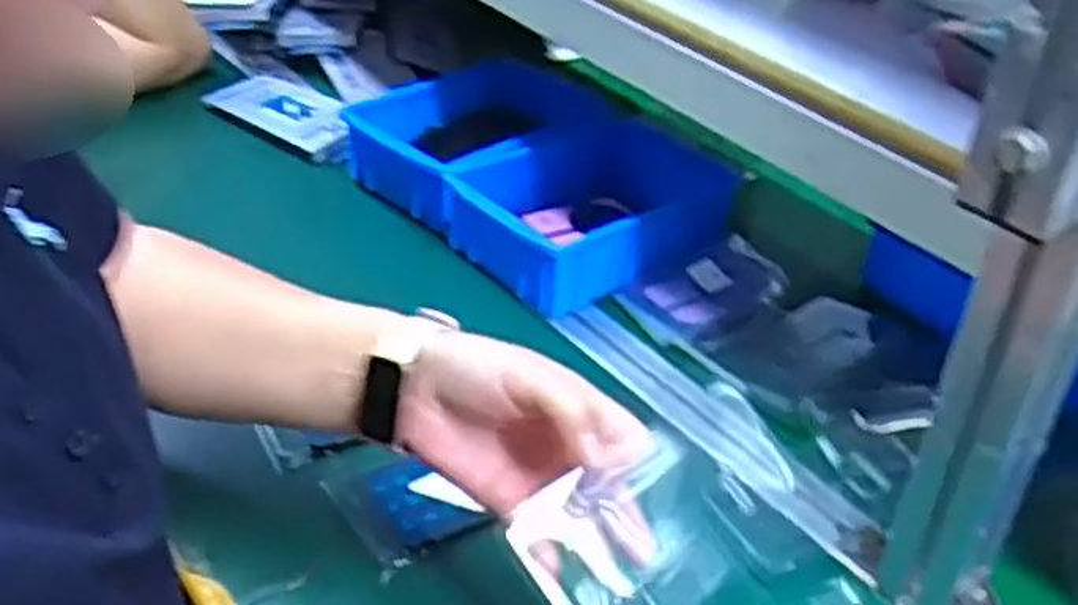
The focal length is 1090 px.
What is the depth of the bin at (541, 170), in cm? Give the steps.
Opposite edges: (378, 99), (681, 264)
Physical span ≈ 27.7 cm
Span in the image = √((681 − 378)² + (264 − 99)²) = 345 px
Depth = focal length × physical span ÷ span in the image = 1090 × 27.7 ÷ 345 = 87.5 cm
